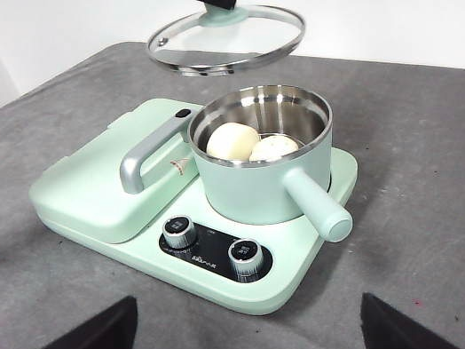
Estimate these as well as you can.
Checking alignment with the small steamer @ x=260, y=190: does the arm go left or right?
right
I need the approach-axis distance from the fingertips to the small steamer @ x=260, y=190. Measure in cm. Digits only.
27.7
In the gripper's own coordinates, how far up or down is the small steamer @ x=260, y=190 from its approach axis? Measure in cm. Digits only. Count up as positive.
-5.3
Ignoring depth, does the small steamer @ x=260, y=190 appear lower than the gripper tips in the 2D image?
no
